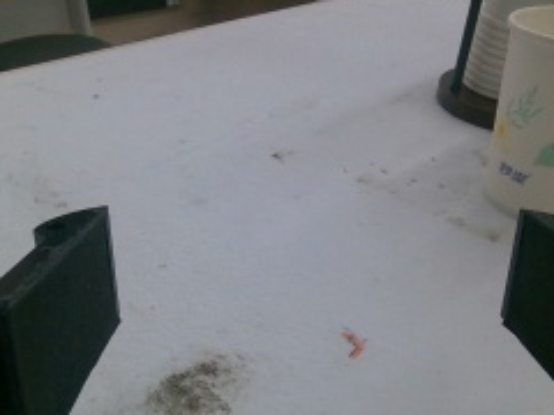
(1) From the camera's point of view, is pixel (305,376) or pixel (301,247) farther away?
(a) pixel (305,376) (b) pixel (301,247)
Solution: (b)
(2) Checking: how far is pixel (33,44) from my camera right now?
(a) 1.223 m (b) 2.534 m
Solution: (a)
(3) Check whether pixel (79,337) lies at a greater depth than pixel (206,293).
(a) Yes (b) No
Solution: (b)
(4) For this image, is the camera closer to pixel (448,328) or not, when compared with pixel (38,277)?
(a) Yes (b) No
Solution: (b)
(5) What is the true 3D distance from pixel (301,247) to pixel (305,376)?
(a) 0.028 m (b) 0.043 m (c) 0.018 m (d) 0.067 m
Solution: (d)
